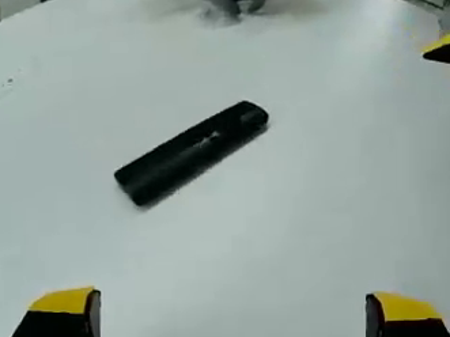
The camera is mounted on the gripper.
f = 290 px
[INFO] the long black remote control near (192, 151) real width: 4 centimeters
[INFO] the long black remote control near (192, 151) z-depth: 23 centimeters
